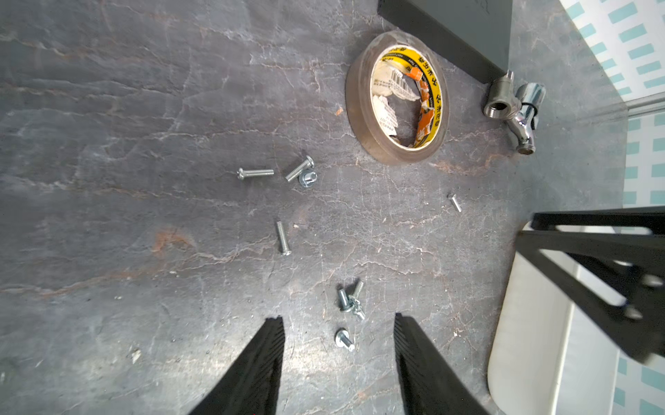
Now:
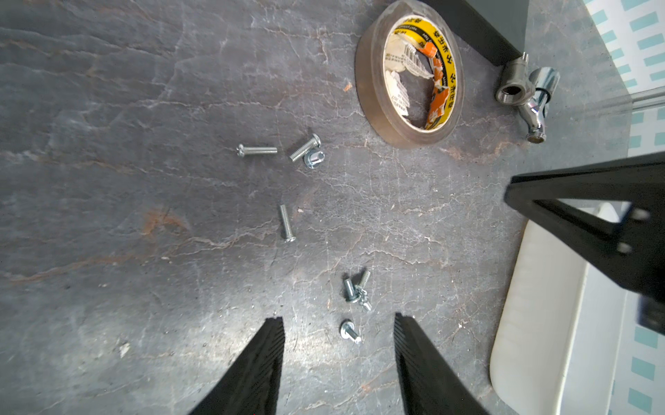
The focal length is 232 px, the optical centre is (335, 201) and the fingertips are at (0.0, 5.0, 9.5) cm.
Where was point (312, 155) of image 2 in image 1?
[306, 175]
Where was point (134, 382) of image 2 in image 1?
[144, 386]
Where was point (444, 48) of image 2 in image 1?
[429, 72]
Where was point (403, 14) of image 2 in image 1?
[387, 45]
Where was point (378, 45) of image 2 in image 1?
[365, 74]
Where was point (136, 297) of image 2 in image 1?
[147, 308]
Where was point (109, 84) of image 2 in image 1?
[126, 121]
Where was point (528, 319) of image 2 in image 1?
[523, 327]
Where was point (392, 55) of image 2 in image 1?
[379, 80]
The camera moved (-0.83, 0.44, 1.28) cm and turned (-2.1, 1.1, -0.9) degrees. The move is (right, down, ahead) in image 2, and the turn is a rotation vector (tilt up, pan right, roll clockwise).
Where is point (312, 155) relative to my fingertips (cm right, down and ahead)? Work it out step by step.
In image 1: (306, 175)
Lens distortion: small, but non-square pixels can throw off triangulation
Estimated depth ≈ 14.9 cm
Right of the camera ≈ -1.5 cm
Down from the camera ≈ -2.8 cm
From the fingertips = (right, down, depth) - fingertips = (-1.5, -2.8, 14.9) - (0.0, 5.0, 9.5) = (-1.5, -7.8, 5.4) cm
If I closed now, would that point be between the fingertips? no
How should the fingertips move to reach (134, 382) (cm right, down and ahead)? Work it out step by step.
In image 1: (144, 386)
Lens distortion: small
With the camera's turn undone = (144, 386) rotated by (2.1, -1.1, 0.9) degrees = (139, 372)
Parallax in y = 372 - 382 = -10 px
Pixels from centre = 372 - 201 = 171 px
Depth = (focal length · move down - pixels from centre · move ahead) / parallax = (232 · 0.44 - 171 · 1.28) / (-10) = (102.08 - 218.88) / (-10) = -116.8 / (-10) = 11.7 cm
Right of the camera ≈ -10.1 cm
Down from the camera ≈ 8.6 cm
From the fingertips = (right, down, depth) - fingertips = (-10.1, 8.6, 11.7) - (0.0, 5.0, 9.5) = (-10.1, 3.6, 2.2) cm
If I closed now, would that point be between the fingertips? no
